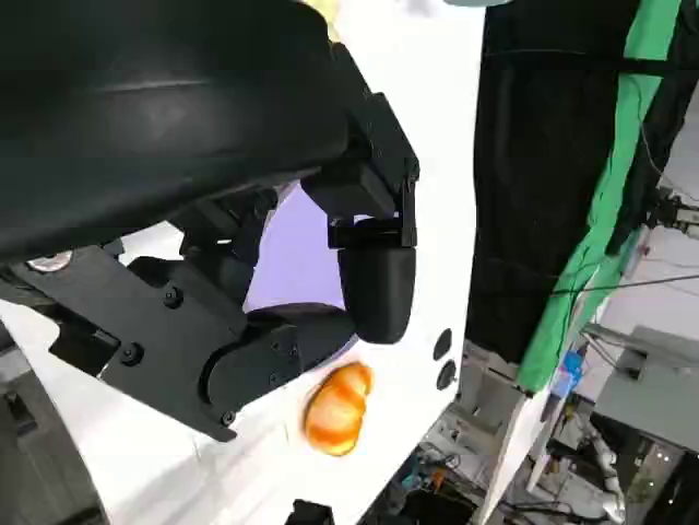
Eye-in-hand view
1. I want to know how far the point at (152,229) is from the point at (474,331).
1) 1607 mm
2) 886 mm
2) 886 mm
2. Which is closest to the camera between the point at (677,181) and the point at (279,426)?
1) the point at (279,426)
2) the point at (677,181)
1) the point at (279,426)
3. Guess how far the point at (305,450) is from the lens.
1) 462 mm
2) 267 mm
1) 462 mm
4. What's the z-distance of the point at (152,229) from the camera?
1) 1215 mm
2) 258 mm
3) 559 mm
2) 258 mm
